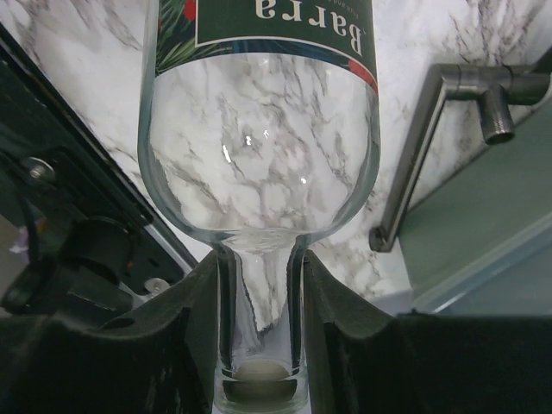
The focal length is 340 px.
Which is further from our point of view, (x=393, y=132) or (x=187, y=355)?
(x=393, y=132)

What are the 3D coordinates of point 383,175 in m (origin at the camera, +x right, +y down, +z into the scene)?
(0.102, -0.033, 0.330)

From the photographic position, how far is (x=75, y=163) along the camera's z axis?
1.014 ft

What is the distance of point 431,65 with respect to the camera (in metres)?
0.27

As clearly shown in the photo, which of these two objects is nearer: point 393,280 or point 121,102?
point 121,102

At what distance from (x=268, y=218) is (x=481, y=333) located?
75mm

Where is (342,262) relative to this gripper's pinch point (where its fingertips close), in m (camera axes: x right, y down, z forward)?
(0.083, 0.045, 0.260)

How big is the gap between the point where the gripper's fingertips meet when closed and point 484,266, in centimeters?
18.4

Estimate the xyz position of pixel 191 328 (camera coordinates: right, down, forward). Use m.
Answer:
(-0.022, 0.030, 0.084)

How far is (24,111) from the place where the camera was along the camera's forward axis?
280mm

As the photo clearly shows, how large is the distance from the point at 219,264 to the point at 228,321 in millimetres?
20

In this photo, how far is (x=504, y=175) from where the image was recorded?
0.891 feet

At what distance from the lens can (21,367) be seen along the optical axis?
35mm

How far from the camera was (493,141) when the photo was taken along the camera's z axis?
0.812ft

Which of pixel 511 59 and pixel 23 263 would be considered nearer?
pixel 511 59

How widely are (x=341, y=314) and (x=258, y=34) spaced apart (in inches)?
2.96

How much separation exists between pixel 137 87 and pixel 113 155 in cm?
7.3

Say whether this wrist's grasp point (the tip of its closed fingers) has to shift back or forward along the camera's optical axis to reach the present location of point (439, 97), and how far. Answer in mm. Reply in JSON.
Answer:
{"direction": "forward", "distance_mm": 109}

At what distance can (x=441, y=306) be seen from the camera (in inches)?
10.49

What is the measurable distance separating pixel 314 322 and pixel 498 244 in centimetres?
21.5

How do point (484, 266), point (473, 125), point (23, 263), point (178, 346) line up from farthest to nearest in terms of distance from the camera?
point (23, 263), point (473, 125), point (484, 266), point (178, 346)

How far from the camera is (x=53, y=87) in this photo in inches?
10.56

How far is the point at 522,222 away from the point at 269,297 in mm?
213

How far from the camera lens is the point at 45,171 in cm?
31.1

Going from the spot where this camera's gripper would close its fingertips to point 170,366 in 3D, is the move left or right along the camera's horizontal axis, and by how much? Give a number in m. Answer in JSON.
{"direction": "left", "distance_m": 0.017}

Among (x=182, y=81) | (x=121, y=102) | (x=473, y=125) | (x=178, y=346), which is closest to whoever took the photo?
(x=178, y=346)

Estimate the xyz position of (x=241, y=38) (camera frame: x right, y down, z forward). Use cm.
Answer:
(-1.0, -4.7, 9.2)
